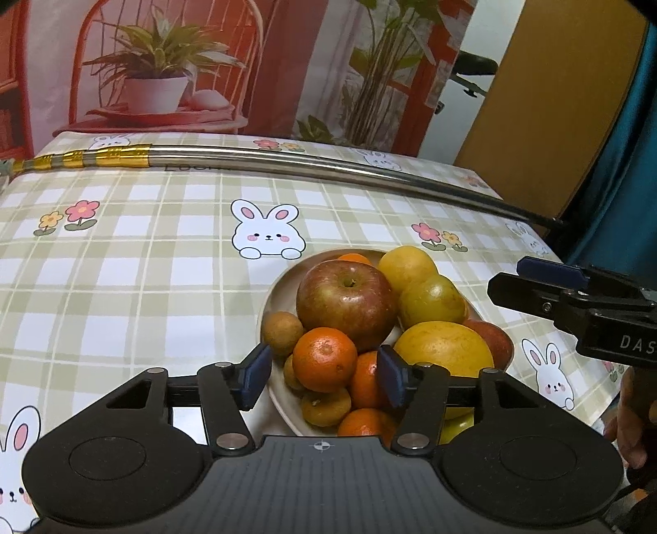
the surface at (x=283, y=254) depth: 281 millimeters
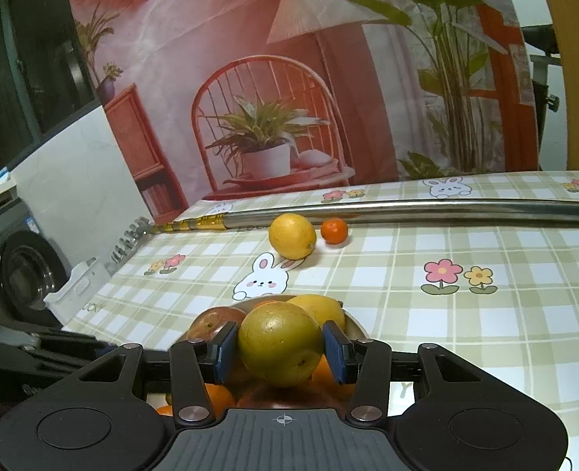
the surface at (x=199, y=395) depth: 63 millimeters
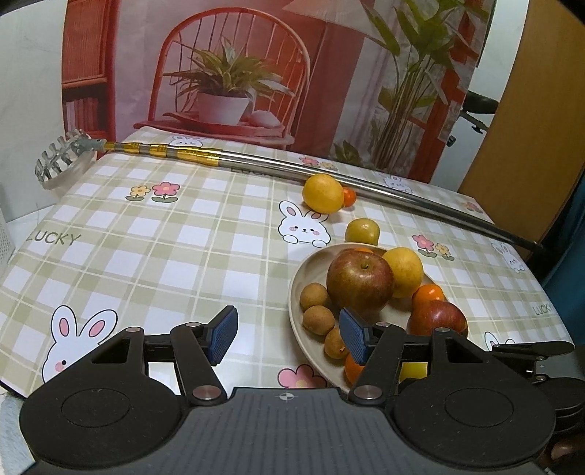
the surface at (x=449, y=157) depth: 1008 millimeters
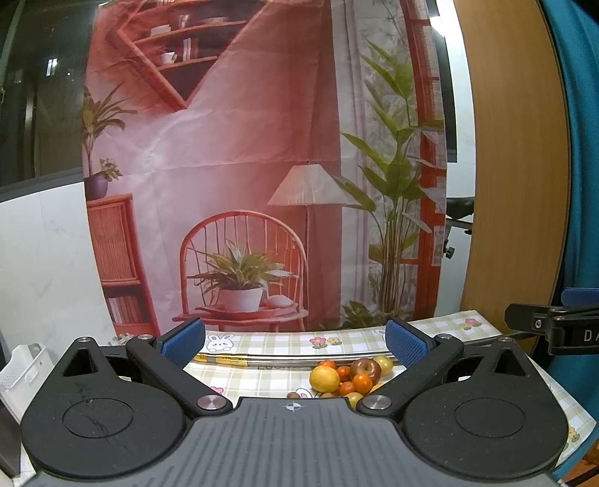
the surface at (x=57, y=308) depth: 987 millimeters
